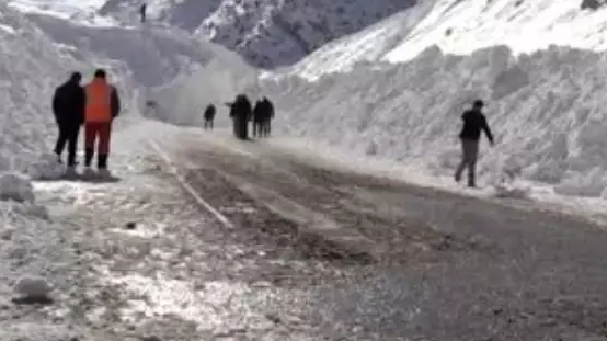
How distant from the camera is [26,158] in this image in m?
17.4

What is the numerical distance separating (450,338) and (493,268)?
2.57 m

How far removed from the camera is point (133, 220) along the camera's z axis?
11110mm

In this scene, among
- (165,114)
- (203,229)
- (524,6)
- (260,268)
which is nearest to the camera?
(260,268)

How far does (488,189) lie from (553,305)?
9890mm

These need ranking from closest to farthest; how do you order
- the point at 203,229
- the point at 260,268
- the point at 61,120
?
the point at 260,268
the point at 203,229
the point at 61,120

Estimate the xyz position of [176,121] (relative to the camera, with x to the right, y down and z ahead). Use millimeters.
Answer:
(-10047, -4006, 79861)

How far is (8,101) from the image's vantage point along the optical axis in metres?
25.2

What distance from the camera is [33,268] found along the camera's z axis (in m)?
8.24

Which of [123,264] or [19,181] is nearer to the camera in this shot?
[123,264]

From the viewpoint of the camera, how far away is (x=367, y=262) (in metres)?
8.78

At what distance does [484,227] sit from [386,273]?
10.9 ft

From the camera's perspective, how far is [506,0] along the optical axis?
57.8 m

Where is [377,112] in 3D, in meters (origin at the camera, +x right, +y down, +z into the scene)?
(2.44, -1.91, 32.15)

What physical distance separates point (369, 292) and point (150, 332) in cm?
190

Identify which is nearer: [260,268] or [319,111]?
[260,268]

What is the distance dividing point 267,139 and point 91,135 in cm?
1943

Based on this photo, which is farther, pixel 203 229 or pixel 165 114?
pixel 165 114

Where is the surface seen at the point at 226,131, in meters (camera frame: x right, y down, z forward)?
(-3.85, -2.02, 50.08)

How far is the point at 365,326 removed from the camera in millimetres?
6438

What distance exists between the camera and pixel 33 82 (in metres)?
35.5

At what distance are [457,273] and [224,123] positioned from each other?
67841 mm

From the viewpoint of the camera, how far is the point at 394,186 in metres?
16.7
